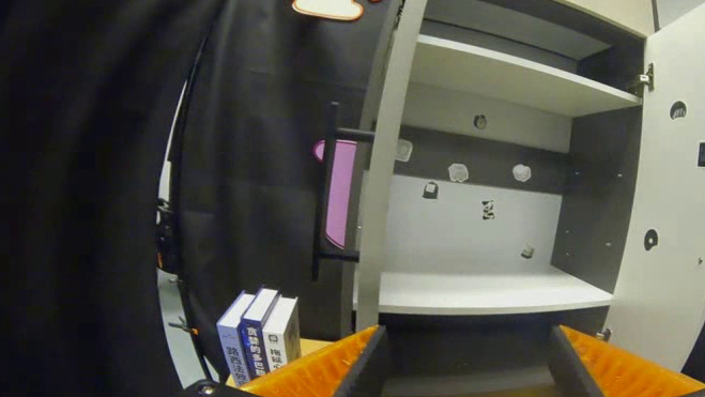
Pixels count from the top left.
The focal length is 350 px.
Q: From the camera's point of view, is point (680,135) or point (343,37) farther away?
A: point (343,37)
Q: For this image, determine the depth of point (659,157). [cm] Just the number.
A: 39
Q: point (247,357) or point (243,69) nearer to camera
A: point (247,357)
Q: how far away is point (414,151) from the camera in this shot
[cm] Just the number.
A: 72
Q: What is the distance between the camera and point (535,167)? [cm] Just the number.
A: 72
